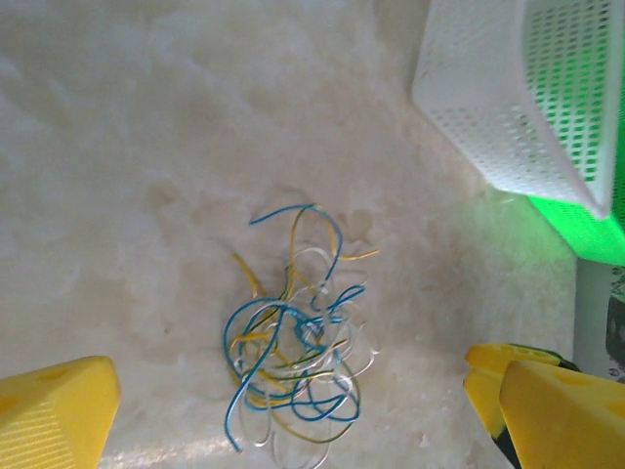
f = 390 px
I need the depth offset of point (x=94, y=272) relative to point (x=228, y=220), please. -0.046 meters
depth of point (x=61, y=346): 0.165 meters
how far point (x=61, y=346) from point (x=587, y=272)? 0.852 meters
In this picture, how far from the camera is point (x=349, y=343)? 0.284 meters
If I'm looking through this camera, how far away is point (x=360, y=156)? 0.296 meters
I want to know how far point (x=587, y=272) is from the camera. 0.724 meters
